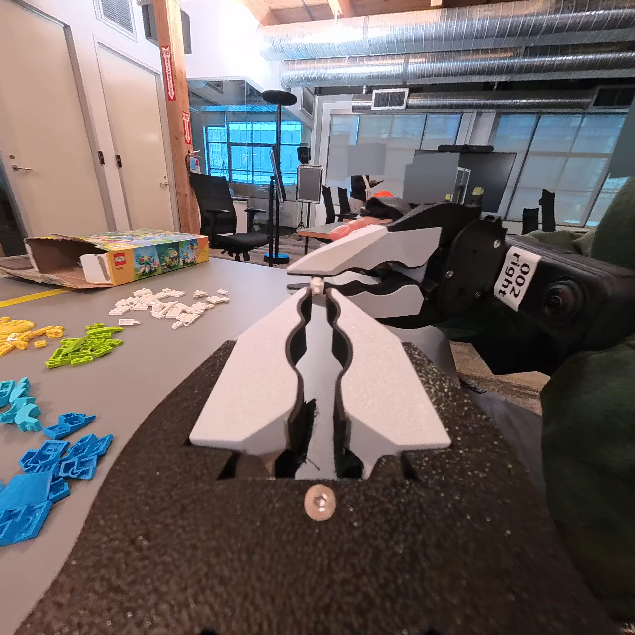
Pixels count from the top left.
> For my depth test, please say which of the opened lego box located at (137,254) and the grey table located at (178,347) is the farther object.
The opened lego box.
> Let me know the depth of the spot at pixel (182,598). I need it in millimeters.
39 mm.
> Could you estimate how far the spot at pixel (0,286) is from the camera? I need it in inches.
16.6 in.
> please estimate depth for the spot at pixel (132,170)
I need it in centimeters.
396.5 cm.
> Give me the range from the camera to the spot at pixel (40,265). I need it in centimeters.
49.2 cm.
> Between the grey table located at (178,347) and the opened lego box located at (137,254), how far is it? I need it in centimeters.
29.5 cm.
